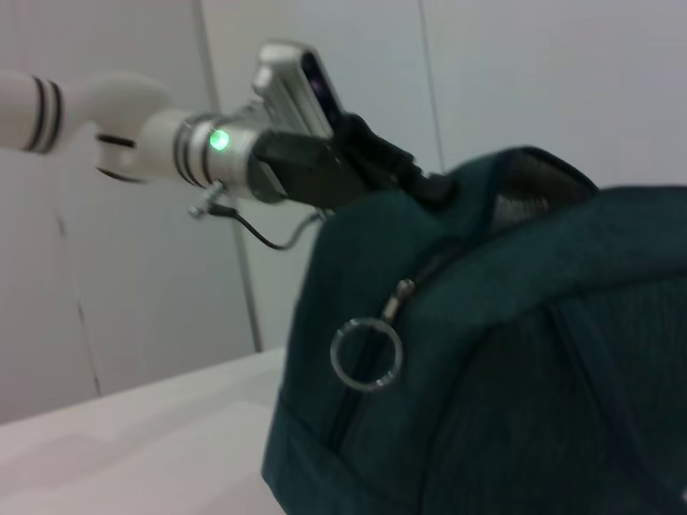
Query: depth from camera for the bag at pixel (515, 355)
Result: 25.9 cm.
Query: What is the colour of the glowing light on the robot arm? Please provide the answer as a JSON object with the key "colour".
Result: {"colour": "green"}
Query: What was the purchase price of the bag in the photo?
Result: The price of the bag cannot be determined from the photo.
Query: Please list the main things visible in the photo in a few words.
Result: Robot arm, gripper, bag, zip with ring, cable
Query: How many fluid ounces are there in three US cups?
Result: There are 24 US fluid ounces in three US cups.
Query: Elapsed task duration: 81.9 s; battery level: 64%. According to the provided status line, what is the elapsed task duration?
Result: The elapsed task duration is 81.9 s.
